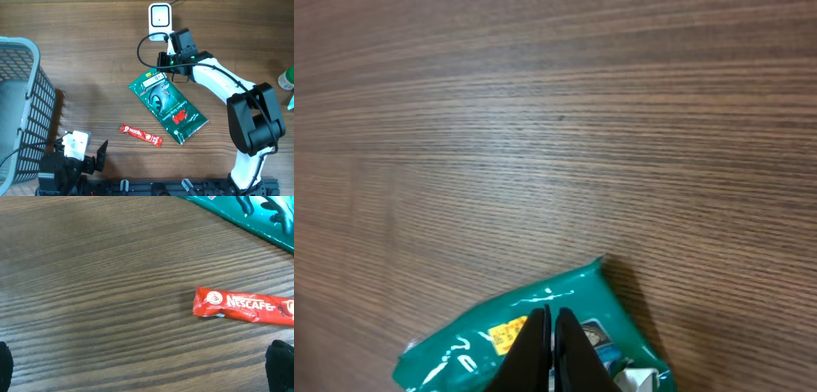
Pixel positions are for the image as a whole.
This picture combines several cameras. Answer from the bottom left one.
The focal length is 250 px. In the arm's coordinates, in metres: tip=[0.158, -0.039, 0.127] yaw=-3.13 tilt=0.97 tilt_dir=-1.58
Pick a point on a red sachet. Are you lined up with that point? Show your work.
Red sachet: pixel (269, 307)
Going straight down, the gripper lands at: (135, 383)
Error right in the image: about 0.134 m
Error up in the image: about 0.069 m
Image right, in the arm's axes = (cos(yaw), sin(yaw)) = (cos(-3.13), sin(-3.13)) = (-1.000, -0.012)
Image up, in the arm's axes = (-sin(yaw), cos(yaw)) = (0.012, -1.000)
Move = error right * image right + error up * image up = 0.134 * (-1.000, -0.012) + 0.069 * (0.012, -1.000) = (-0.133, -0.071) m
Target = tip + move = (0.158, -0.039) + (-0.133, -0.071) = (0.025, -0.110) m
Length of the move = sqrt((-0.133)^2 + (-0.071)^2) = 0.151 m
Lined up (within 0.02 m)? 0.151 >= 0.02, so no
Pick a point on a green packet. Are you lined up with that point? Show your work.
Green packet: pixel (292, 214)
Going straight down, the gripper lands at: (135, 383)
Error right in the image: about 0.191 m
Error up in the image: about 0.189 m
Image right, in the arm's axes = (cos(yaw), sin(yaw)) = (cos(-3.13), sin(-3.13)) = (-1.000, -0.012)
Image up, in the arm's axes = (-sin(yaw), cos(yaw)) = (0.012, -1.000)
Move = error right * image right + error up * image up = 0.191 * (-1.000, -0.012) + 0.189 * (0.012, -1.000) = (-0.189, -0.191) m
Target = tip + move = (0.158, -0.039) + (-0.189, -0.191) = (-0.031, -0.230) m
Length of the move = sqrt((-0.189)^2 + (-0.191)^2) = 0.269 m
Lined up (within 0.02 m)? 0.269 >= 0.02, so no
